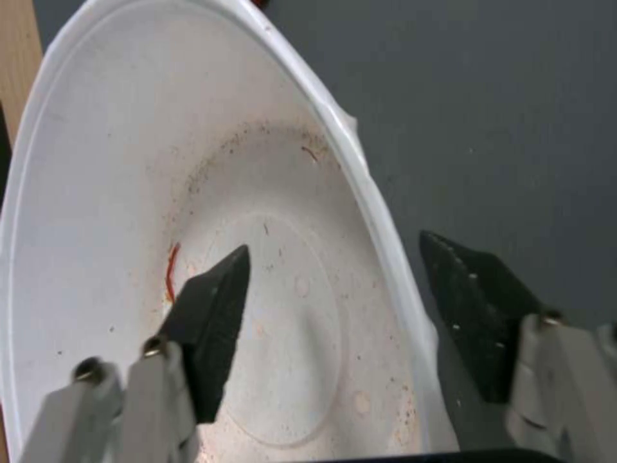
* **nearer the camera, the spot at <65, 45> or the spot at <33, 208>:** The spot at <65, 45>
